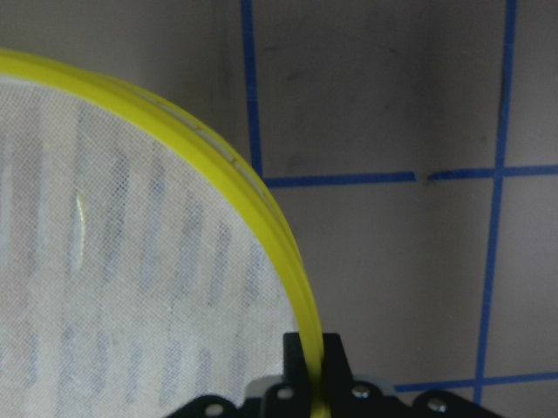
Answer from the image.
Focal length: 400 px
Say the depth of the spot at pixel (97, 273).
approximately 165 mm
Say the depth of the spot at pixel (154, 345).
approximately 169 mm
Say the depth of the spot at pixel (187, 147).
approximately 122 mm
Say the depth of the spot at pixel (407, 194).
approximately 395 mm
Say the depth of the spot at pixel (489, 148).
approximately 388 mm
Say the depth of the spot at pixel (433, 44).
approximately 362 mm
